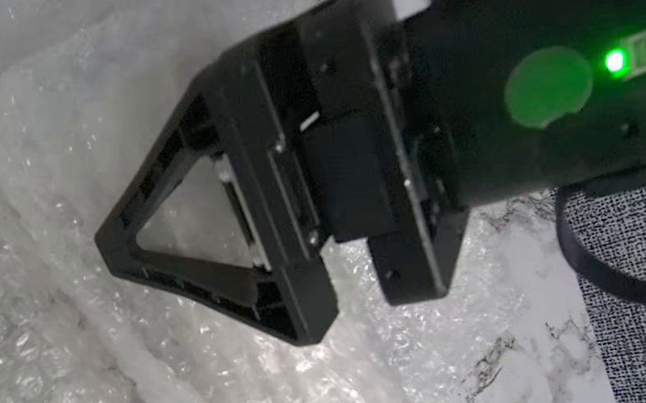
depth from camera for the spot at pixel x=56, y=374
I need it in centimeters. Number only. 15.8
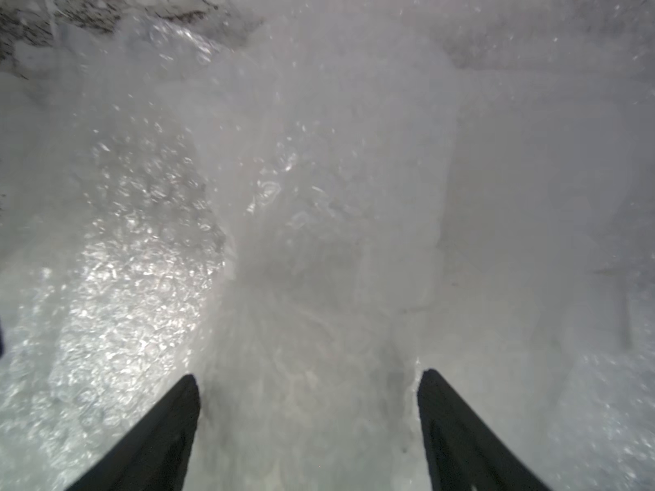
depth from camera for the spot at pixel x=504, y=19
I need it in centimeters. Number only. 18.3
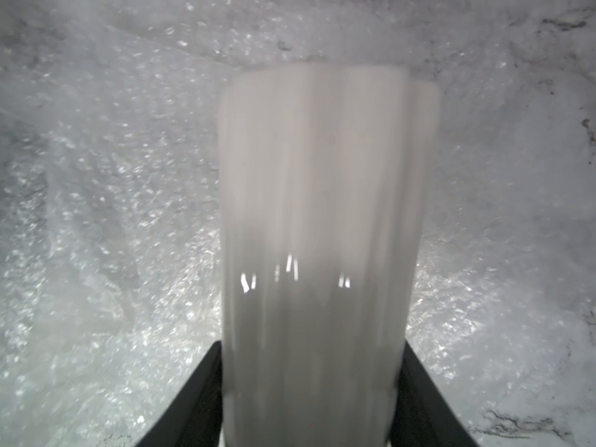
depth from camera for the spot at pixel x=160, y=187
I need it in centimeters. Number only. 17.1
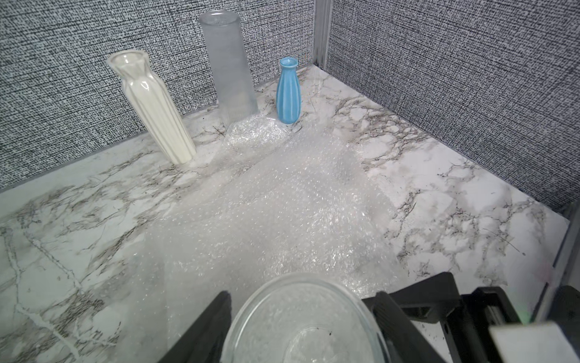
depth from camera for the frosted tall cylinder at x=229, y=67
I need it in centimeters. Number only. 40.0
